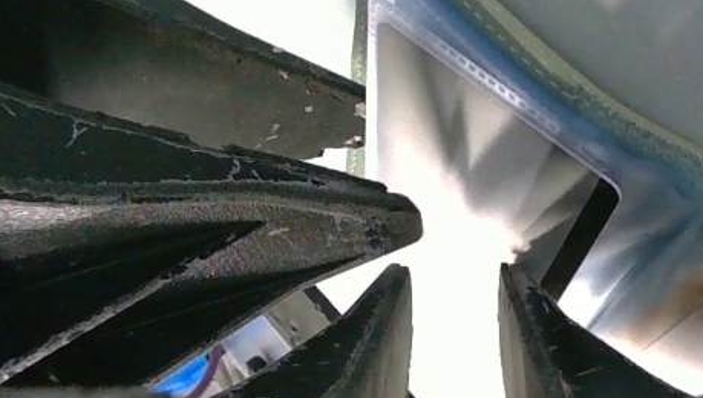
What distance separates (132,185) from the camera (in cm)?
10.2

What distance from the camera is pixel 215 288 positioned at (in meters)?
0.134

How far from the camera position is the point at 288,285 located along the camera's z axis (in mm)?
137

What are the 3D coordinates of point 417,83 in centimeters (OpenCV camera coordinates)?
(1.4, -2.4, 13.4)

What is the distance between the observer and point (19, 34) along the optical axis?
0.405 ft

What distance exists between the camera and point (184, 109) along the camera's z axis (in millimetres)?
142

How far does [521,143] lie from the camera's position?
118 mm

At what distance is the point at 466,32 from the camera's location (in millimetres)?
115

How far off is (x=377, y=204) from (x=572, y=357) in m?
0.052

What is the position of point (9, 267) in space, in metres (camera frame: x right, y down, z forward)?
(-0.053, 0.011, 0.114)

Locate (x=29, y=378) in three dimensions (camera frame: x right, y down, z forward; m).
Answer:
(-0.056, 0.032, 0.127)

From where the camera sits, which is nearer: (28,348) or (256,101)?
(28,348)

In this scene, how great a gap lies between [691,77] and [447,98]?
1.96 inches

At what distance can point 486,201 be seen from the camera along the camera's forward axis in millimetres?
139

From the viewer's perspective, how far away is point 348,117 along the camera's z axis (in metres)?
0.151

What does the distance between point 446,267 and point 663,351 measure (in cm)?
7.3

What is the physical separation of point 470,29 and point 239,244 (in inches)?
2.23

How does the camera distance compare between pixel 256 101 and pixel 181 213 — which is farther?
pixel 256 101

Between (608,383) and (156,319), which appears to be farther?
(156,319)

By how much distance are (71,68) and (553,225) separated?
9.5cm

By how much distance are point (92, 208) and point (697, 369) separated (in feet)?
0.336

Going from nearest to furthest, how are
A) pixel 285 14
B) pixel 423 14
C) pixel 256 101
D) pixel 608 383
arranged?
pixel 608 383 < pixel 423 14 < pixel 256 101 < pixel 285 14

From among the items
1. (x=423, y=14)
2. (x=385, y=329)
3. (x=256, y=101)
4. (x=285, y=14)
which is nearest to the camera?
(x=385, y=329)
